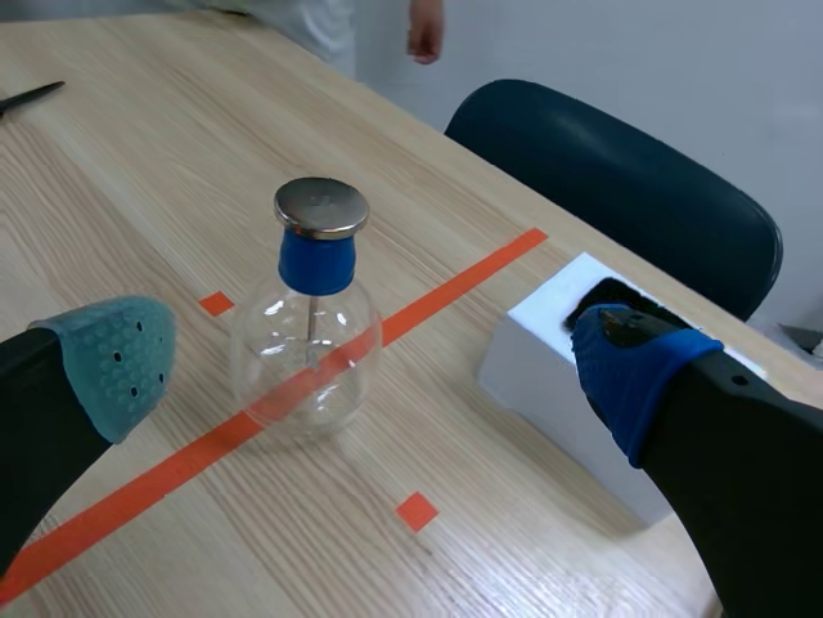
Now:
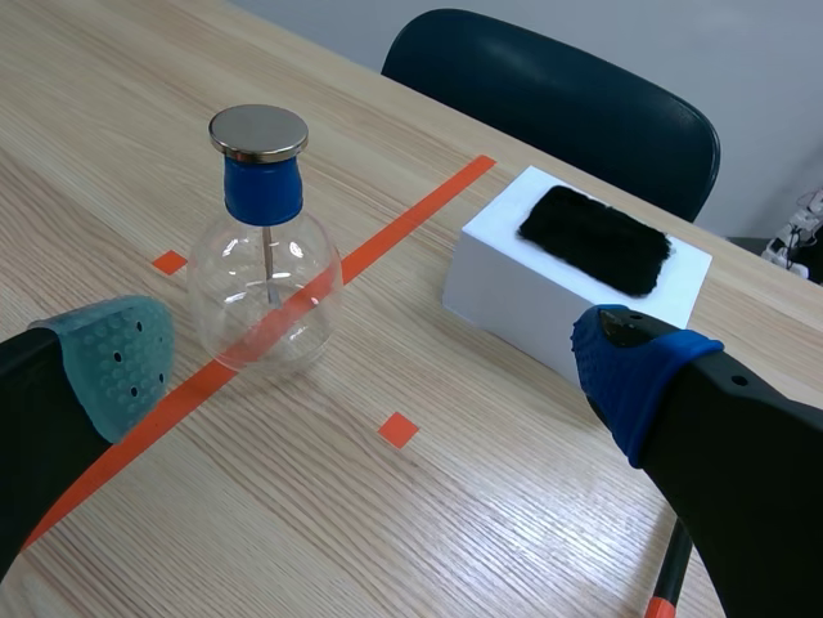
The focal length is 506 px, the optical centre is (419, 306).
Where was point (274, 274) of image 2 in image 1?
[315, 341]
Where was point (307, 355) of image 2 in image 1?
[338, 420]
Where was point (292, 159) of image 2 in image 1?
[350, 237]
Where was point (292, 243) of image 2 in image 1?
[338, 314]
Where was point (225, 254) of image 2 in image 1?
[271, 312]
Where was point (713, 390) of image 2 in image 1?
on the gripper
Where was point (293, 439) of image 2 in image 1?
[310, 507]
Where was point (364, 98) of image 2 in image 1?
[425, 157]
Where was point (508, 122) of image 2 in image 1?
[565, 196]
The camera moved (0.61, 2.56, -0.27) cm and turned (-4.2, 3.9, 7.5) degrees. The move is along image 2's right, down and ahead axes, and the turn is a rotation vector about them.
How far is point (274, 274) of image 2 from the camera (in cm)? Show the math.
Same point in image 1: (315, 341)
Lens distortion: small
With the camera's turn undone = (315, 341) rotated by (4.2, -3.9, -7.5) degrees = (282, 320)
Shift in y = 320 - 274 = 46 px
Pixels from centre = 320 - 306 = 14 px
Depth = (focal length × move down - pixels from centre × move ahead) / shift = (506 × 2.56 - 14 × (-0.27)) / 46 = (1295.36 - (-3.78)) / 46 = 1299.14 / 46 = 28.2 cm
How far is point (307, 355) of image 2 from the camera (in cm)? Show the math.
Same point in image 1: (338, 420)
Lens distortion: small
With the camera's turn undone = (338, 420) rotated by (4.2, -3.9, -7.5) degrees = (317, 395)
Shift in y = 395 - 355 = 40 px
Pixels from centre = 395 - 306 = 89 px
Depth = (focal length × move down - pixels from centre × move ahead) / shift = (506 × 2.56 - 89 × (-0.27)) / 40 = (1295.36 - (-24.03)) / 40 = 1319.39 / 40 = 33.0 cm
